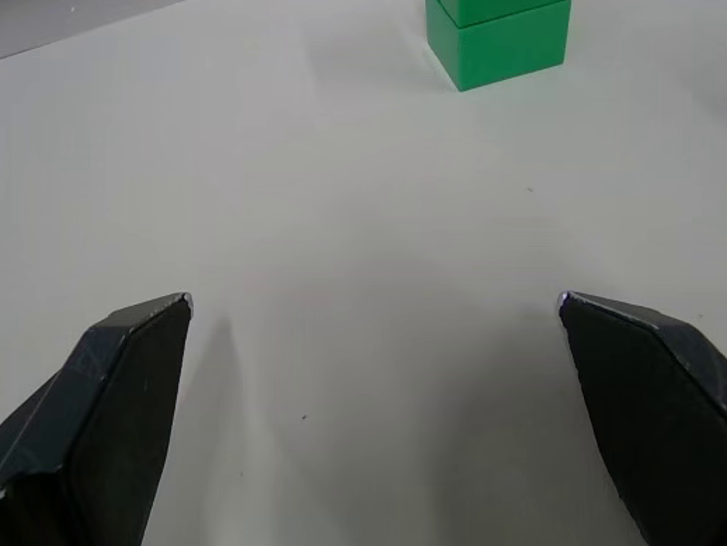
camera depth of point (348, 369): 10.9cm
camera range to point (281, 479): 9.7cm
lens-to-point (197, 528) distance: 9.3cm
